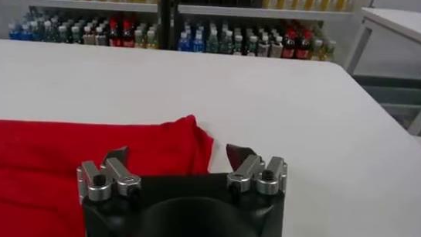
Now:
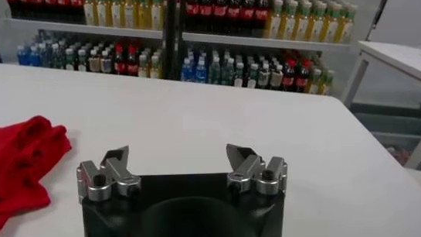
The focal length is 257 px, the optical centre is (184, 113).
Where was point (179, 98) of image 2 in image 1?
[174, 69]
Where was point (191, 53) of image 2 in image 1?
[188, 26]
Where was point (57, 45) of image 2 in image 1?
[49, 22]
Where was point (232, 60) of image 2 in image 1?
[230, 33]
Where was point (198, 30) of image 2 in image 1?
[195, 2]
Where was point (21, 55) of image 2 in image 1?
[12, 34]
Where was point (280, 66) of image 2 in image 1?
[280, 38]
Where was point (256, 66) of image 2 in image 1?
[255, 39]
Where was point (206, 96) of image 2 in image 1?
[202, 66]
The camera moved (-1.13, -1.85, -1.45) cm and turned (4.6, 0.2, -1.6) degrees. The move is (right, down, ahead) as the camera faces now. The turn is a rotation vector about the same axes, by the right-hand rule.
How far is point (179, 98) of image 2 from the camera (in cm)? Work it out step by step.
Match in image 1: (174, 69)
Lens distortion: small
With the camera's turn undone = (174, 69) rotated by (-4.6, -0.2, 1.6) degrees = (174, 90)
Disparity in y = 90 - 98 = -8 px, too small to triangulate
Estimated depth ≈ 57.5 cm
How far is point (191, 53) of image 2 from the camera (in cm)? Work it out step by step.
Match in image 1: (188, 26)
Lens distortion: small
With the camera's turn undone = (188, 26) rotated by (-4.6, -0.2, 1.6) degrees = (189, 49)
Disparity in y = 49 - 53 = -4 px, too small to triangulate
Estimated depth ≈ 155.6 cm
